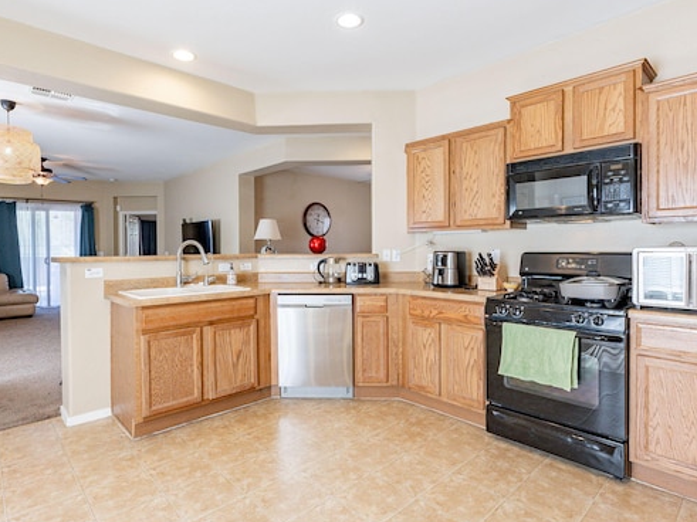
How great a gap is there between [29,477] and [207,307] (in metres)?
1.29

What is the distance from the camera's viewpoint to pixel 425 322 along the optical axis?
3063mm

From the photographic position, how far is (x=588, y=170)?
7.96ft

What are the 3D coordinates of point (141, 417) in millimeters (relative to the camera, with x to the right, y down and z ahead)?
(-1307, 984, 2591)

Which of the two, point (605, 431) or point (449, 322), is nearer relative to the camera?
point (605, 431)

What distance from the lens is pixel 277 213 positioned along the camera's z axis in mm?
6708

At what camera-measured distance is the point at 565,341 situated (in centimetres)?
228

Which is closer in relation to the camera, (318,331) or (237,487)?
(237,487)

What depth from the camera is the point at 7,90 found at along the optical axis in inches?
135

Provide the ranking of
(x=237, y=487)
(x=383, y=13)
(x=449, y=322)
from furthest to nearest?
(x=449, y=322) > (x=383, y=13) > (x=237, y=487)

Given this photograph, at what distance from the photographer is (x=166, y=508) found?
191cm

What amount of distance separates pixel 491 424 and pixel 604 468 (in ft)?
1.98

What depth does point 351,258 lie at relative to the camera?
3704 mm

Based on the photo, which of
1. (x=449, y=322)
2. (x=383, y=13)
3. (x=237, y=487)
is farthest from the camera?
(x=449, y=322)

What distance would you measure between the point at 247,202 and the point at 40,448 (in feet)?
14.0

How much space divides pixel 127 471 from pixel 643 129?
10.9 feet

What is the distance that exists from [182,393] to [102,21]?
2.37 m

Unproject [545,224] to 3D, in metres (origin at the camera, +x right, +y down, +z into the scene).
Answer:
(1.38, -0.26, 2.96)

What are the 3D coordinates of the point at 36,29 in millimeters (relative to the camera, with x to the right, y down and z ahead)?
(-1898, -1408, 2435)

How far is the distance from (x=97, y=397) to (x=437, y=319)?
249cm

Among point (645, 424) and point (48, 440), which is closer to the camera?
point (645, 424)

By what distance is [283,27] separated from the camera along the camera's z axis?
2.58 meters

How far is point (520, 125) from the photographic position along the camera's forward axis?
9.00 feet
